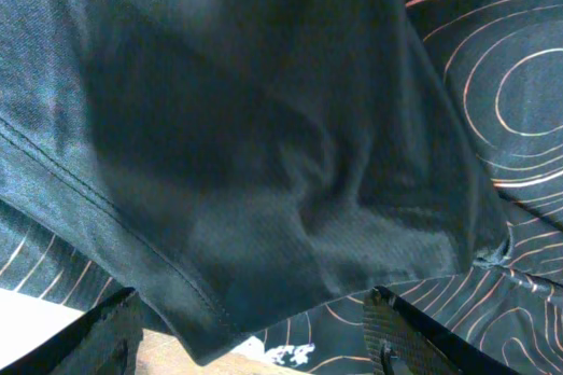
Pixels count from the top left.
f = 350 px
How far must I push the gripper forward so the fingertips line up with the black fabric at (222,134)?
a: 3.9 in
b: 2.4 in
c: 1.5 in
c
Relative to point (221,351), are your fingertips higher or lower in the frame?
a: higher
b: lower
a
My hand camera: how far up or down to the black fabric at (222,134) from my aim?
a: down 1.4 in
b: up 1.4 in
b
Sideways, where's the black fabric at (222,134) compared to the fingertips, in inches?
Left 0.4 in.
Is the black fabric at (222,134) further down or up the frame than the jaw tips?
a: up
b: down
a
